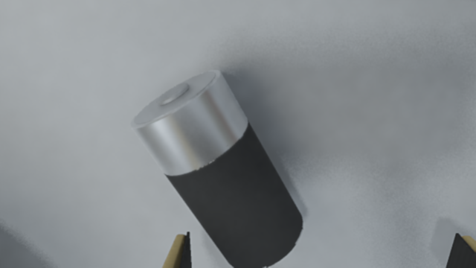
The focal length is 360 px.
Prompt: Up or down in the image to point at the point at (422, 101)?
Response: Up.

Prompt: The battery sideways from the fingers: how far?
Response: Left 1.1 inches.

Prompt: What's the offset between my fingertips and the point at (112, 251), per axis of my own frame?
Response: Left 2.7 inches, down 0.7 inches, forward 0.8 inches.

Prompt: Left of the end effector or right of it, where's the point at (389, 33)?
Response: Right.

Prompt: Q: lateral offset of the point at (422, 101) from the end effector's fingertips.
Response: Right 1.1 inches.

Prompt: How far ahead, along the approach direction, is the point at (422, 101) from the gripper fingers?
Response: Roughly 0.6 inches.

